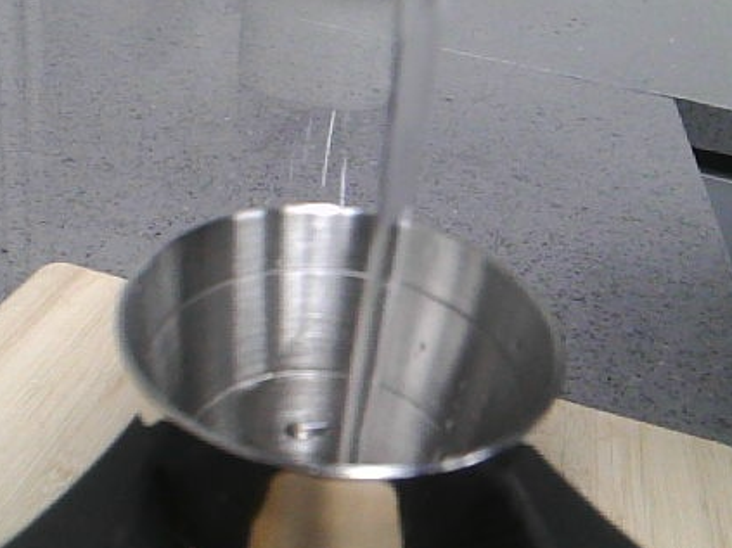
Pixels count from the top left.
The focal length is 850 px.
From the look of it, point [192, 87] is 58.0 cm from the camera.
Point [504, 106] appears at a camera distance of 65.4 cm.
A straight line from point [362, 118] to point [473, 395] would be 49.2 cm long.
Point [372, 495] lies at roughly 7.8 cm from the camera.
Depth comparison of point [211, 237] and point [362, 118]: the farther is point [362, 118].
Comparing how far point [52, 104] and point [473, 395] are from the camera, the nearer is point [473, 395].
